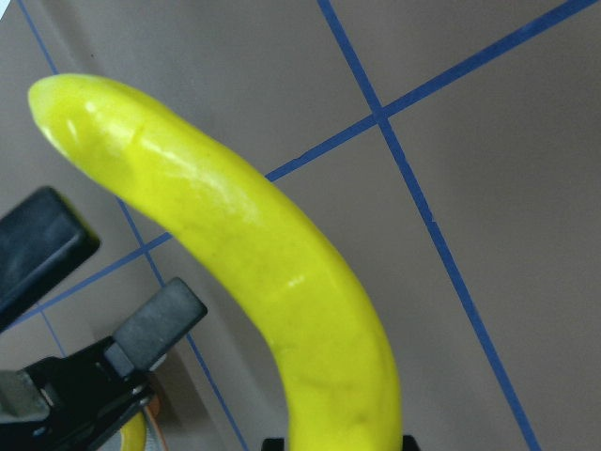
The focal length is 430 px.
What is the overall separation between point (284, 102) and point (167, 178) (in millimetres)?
332

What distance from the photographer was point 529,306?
1.197ft

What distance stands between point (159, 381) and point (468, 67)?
63.8 cm

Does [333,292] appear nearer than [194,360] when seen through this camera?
Yes

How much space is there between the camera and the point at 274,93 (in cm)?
43.2

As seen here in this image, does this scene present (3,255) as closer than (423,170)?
Yes

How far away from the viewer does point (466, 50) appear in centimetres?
33.3

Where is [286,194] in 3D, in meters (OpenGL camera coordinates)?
(-0.015, 0.032, -0.460)

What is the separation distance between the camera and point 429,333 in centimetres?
42.1

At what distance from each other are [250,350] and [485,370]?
290 millimetres

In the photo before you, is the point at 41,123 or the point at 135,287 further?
the point at 135,287

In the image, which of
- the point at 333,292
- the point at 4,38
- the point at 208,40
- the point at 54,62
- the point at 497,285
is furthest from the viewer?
the point at 4,38

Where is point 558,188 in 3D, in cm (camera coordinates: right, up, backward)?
(19.5, 2.7, -32.8)

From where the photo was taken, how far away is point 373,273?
434 millimetres

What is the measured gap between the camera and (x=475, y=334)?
15.62 inches

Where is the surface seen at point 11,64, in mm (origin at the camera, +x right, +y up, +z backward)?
(-438, 242, -654)

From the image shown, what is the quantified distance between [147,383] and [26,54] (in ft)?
2.047

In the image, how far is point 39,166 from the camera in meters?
0.698

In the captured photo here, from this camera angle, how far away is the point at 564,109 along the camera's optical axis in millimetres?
311

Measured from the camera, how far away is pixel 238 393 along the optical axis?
606mm

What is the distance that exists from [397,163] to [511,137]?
0.093 meters

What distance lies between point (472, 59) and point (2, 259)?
332 millimetres

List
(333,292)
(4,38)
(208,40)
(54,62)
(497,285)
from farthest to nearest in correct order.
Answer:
(4,38) → (54,62) → (208,40) → (497,285) → (333,292)
